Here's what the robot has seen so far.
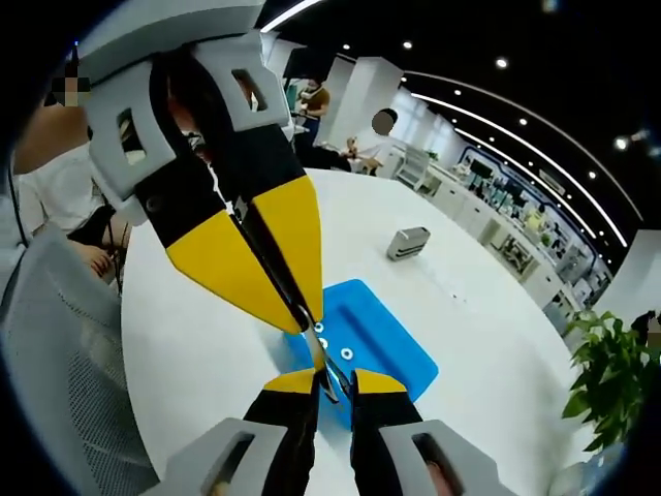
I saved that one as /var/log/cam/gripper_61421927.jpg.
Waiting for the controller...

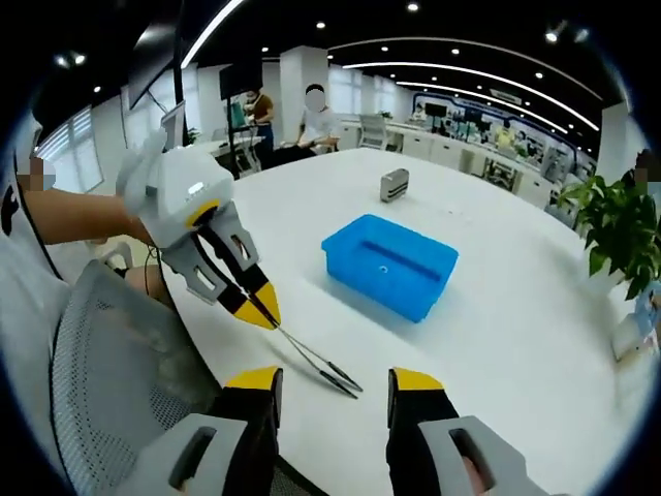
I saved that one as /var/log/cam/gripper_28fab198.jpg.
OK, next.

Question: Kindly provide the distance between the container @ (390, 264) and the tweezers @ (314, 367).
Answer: Looks like 20.4 centimeters.

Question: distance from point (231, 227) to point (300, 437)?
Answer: The distance is about 20.9 centimeters.

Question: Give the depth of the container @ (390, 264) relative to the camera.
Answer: It's 34.6 centimeters away.

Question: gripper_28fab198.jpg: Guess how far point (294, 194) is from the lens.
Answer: The depth is 57.6 centimeters.

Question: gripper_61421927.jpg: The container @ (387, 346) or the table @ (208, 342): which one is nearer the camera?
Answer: The table is closer to the camera.

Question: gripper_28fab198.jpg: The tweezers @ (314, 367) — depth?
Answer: About 21.9 centimeters.

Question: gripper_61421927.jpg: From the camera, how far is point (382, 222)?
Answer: Depth: 61.3 centimeters.

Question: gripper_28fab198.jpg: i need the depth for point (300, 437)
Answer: That's 15.7 centimeters.

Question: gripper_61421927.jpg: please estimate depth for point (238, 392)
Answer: It's about 18.7 centimeters away.

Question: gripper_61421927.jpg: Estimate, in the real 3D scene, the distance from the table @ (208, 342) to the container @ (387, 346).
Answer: Somewhere around 23.3 centimeters.

